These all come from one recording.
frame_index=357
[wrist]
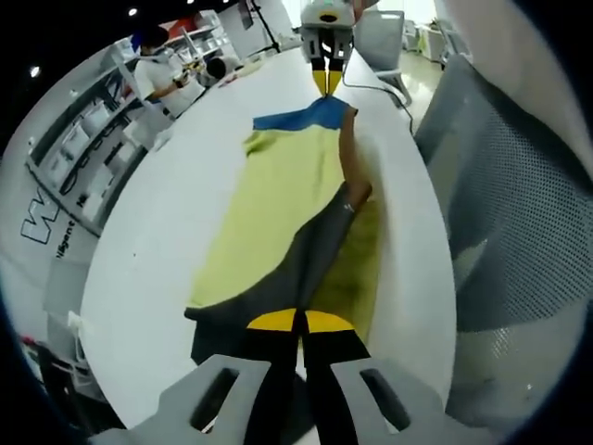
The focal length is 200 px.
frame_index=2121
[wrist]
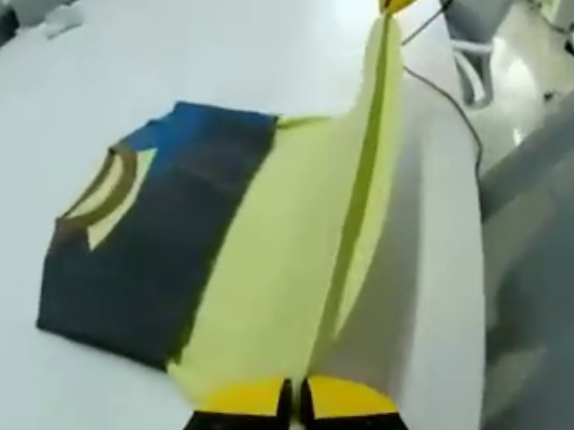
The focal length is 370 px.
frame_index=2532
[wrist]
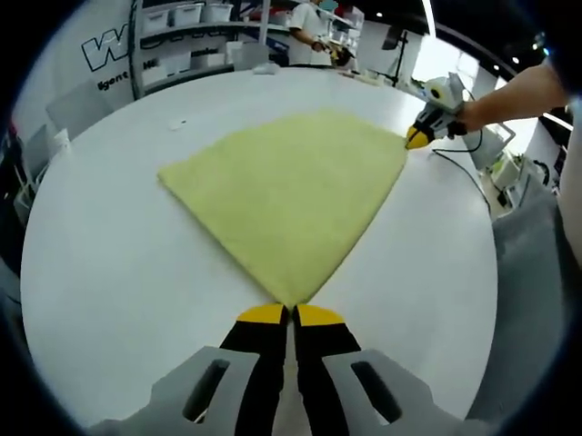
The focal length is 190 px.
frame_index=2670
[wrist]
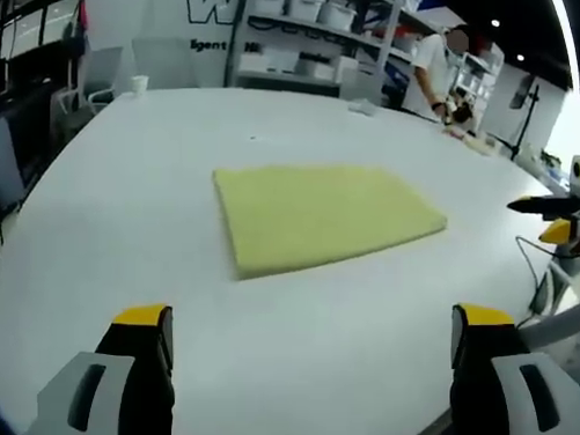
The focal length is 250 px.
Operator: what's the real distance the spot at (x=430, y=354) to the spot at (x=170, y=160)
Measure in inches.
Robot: roughly 19.3 inches
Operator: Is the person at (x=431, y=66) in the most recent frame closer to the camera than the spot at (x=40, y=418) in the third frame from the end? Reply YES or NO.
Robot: NO
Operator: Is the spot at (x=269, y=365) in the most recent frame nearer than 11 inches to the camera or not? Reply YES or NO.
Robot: YES
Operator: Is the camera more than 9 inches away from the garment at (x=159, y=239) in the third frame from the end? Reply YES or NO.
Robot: YES
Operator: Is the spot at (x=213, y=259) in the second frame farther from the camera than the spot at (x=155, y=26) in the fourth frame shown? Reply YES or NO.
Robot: NO
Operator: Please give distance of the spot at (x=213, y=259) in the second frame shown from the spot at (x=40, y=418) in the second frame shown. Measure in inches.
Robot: roughly 9.0 inches
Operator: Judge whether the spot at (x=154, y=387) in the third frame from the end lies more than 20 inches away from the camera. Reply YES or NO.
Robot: NO
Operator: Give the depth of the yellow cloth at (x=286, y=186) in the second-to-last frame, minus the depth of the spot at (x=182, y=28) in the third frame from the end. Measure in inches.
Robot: -19.5 inches
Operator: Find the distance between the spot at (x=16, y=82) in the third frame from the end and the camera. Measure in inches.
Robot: roughly 24.0 inches
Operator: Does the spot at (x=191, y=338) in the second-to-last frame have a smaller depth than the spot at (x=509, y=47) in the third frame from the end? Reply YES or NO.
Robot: YES
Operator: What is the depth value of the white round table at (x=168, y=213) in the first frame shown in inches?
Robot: roughly 14.6 inches
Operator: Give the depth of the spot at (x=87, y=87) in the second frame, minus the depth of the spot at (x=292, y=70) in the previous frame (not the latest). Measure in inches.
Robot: -14.7 inches
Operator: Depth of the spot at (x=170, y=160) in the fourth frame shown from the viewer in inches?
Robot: roughly 16.2 inches
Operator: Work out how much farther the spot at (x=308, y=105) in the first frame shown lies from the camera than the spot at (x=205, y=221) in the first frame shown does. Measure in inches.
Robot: roughly 4.5 inches
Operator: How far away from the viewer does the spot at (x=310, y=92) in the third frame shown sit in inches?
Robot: roughly 20.2 inches
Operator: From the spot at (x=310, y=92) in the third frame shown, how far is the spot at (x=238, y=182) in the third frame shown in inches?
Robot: roughly 19.4 inches
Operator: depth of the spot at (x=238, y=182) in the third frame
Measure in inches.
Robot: roughly 7.5 inches
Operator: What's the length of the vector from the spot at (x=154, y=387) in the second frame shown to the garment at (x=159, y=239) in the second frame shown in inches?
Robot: roughly 5.7 inches
